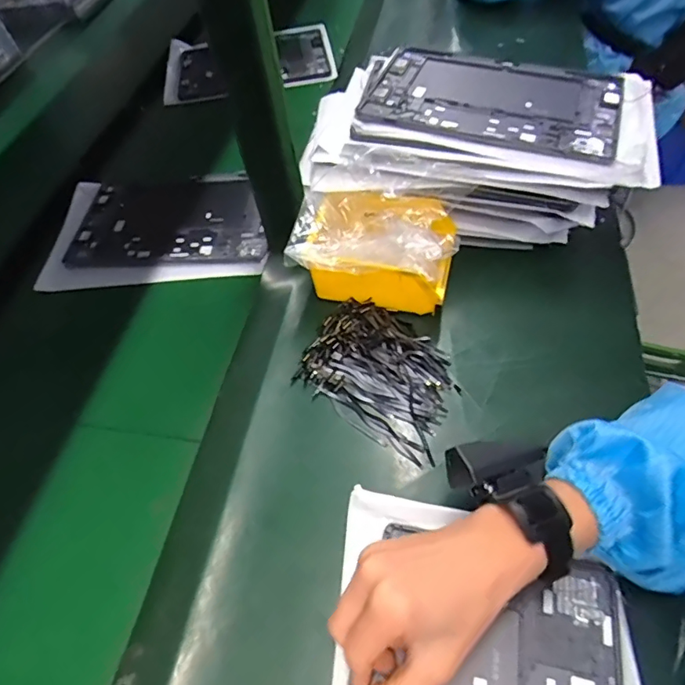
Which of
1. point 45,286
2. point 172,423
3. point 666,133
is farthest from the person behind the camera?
point 666,133

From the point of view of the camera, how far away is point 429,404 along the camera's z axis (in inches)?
18.11

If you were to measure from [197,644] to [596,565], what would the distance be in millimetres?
294

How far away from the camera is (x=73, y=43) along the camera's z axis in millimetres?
1014

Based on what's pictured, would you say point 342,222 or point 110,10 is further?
point 110,10

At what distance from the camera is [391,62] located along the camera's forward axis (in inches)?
23.04

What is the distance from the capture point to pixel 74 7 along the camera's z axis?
1046mm

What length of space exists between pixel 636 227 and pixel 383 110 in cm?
134.0

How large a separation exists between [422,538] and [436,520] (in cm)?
6.2

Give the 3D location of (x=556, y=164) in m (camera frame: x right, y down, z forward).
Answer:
(0.199, -0.166, 0.473)

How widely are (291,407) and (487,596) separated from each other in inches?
9.04

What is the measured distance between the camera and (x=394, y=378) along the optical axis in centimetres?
47.2

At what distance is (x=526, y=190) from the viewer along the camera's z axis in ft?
1.590

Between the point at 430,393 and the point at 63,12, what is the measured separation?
1.142 m

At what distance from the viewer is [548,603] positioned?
36.2cm

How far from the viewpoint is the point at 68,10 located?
104.7 cm

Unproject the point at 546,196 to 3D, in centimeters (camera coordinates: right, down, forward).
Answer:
(19.4, -13.9, 48.3)

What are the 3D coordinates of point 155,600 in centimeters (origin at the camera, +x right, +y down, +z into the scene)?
(-14.0, 19.4, 38.1)

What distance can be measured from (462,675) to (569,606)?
0.296 feet

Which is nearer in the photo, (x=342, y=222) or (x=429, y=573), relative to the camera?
(x=429, y=573)

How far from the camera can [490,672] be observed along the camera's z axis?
34.2 centimetres

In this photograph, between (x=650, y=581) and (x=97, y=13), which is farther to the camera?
(x=97, y=13)

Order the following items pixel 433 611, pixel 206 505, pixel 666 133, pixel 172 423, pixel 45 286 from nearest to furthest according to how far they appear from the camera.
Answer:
1. pixel 433 611
2. pixel 206 505
3. pixel 172 423
4. pixel 45 286
5. pixel 666 133
